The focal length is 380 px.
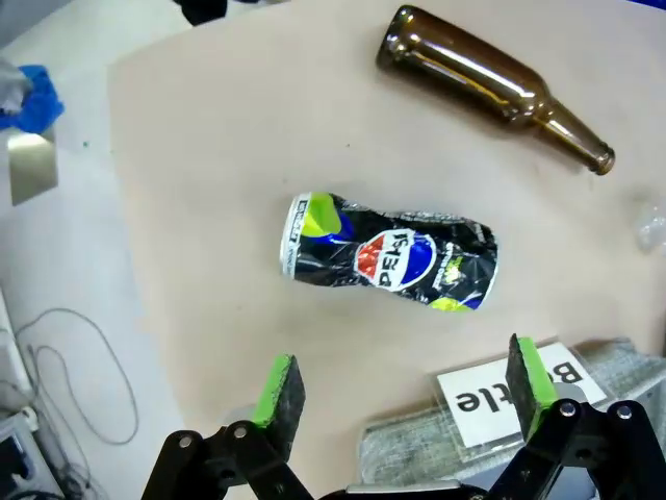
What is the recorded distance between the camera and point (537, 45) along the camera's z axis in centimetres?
27.5

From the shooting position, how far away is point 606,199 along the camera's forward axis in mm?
292

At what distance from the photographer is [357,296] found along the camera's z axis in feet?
0.892

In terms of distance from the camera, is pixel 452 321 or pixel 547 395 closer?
pixel 547 395

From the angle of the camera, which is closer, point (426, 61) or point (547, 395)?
point (547, 395)

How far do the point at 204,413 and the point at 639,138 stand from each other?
498 mm

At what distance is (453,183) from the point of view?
0.274 m

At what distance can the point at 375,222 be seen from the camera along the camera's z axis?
0.227m

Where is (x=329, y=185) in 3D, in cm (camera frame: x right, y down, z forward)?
(-0.2, -4.9, 26.4)

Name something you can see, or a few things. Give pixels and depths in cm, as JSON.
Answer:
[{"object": "black-blue can", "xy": [390, 254], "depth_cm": 22.4}]

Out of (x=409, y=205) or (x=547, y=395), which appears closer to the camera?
(x=547, y=395)

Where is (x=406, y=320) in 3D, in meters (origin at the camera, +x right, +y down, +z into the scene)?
(0.055, 0.049, 0.277)

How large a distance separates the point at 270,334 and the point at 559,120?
27.0 cm

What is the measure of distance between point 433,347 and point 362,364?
57 mm

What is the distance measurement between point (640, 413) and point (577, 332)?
267 mm

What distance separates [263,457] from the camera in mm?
84

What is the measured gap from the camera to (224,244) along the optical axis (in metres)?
0.259

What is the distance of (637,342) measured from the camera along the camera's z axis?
309 mm
